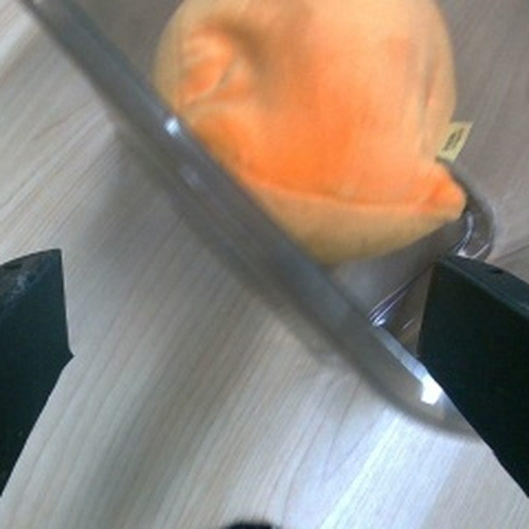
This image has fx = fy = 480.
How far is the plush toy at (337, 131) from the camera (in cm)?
16.8
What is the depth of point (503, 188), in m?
0.255
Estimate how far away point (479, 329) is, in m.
0.083
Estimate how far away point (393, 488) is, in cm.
21.7
